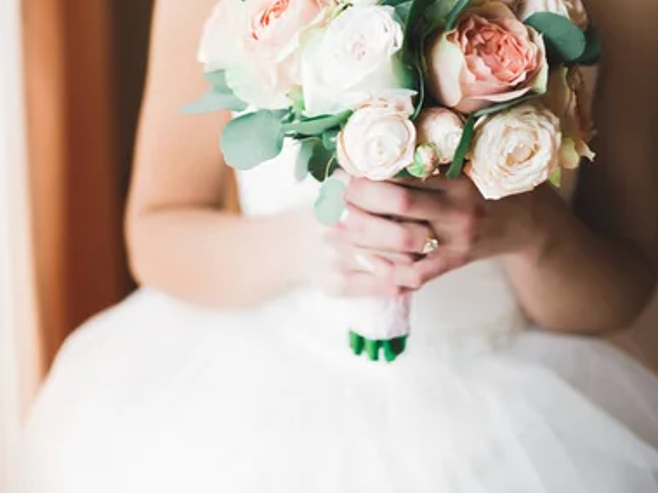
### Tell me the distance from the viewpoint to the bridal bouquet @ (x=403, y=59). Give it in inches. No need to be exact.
32 inches

